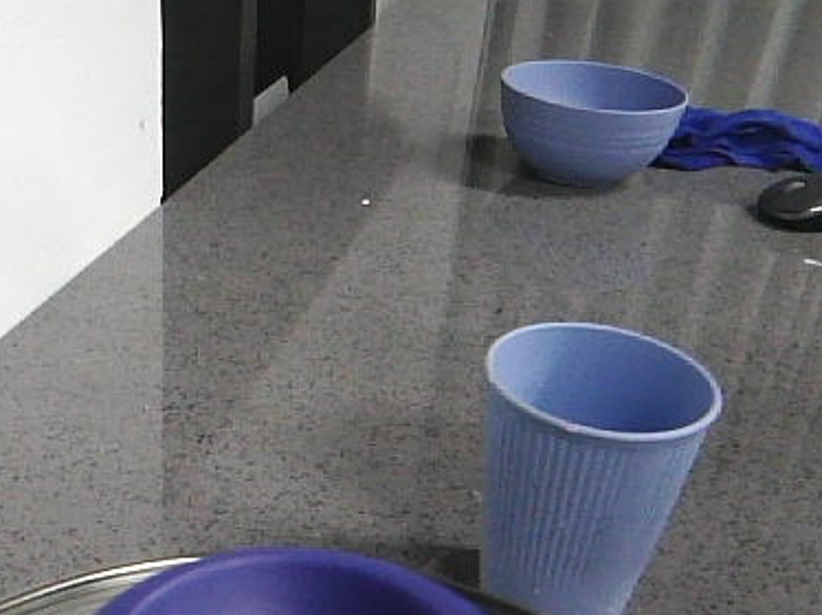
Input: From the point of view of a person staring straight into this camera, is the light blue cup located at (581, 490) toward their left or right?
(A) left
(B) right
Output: (A) left
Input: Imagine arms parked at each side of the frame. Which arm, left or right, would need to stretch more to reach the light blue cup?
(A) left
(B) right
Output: (A) left
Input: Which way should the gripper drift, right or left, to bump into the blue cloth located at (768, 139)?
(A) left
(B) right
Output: (B) right
